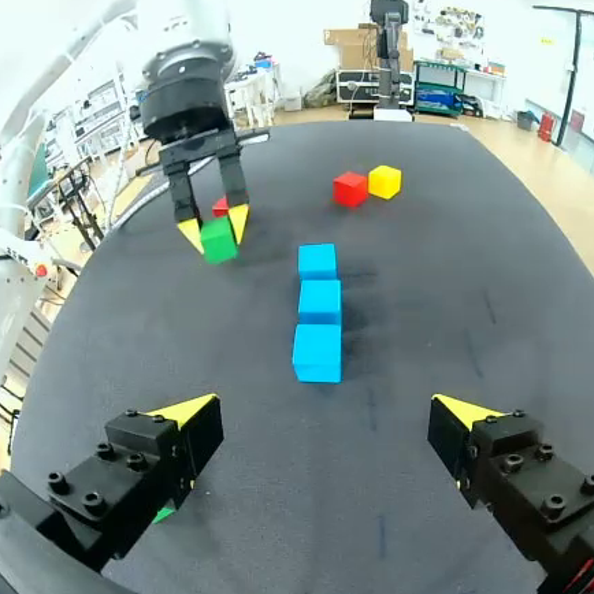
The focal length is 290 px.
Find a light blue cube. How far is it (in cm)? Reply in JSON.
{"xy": [319, 294], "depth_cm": 21.0}
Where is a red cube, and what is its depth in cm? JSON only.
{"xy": [349, 188], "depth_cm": 31.8}
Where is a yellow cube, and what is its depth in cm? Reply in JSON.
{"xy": [386, 178], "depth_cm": 32.6}
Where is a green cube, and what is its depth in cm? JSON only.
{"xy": [219, 240], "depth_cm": 24.4}
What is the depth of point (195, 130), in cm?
20.0
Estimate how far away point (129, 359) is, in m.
0.207
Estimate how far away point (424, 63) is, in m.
2.664
